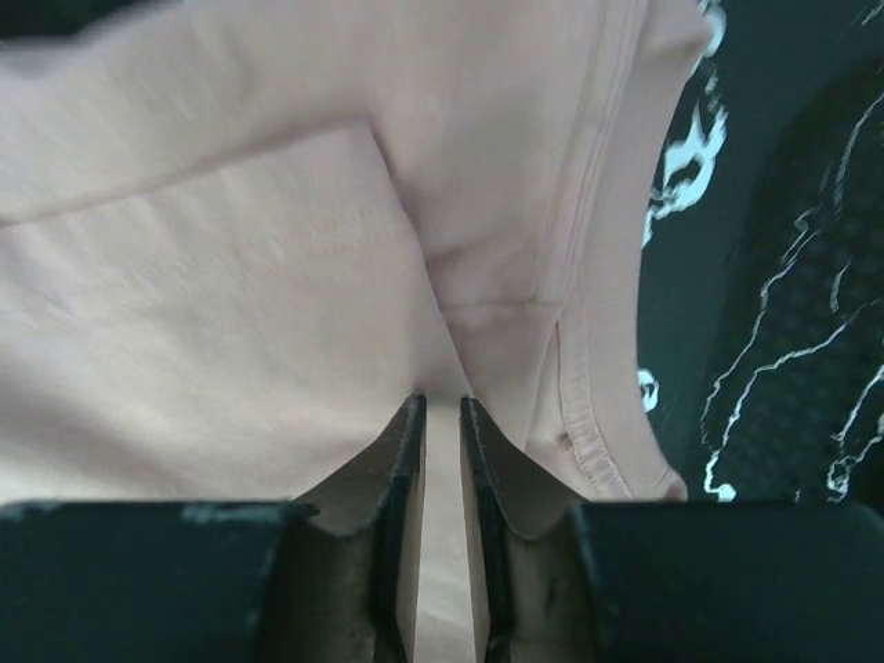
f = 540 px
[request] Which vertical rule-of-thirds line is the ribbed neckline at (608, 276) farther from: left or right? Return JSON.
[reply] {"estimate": "left"}
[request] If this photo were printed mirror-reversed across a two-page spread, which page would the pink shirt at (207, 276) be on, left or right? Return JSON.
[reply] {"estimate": "right"}
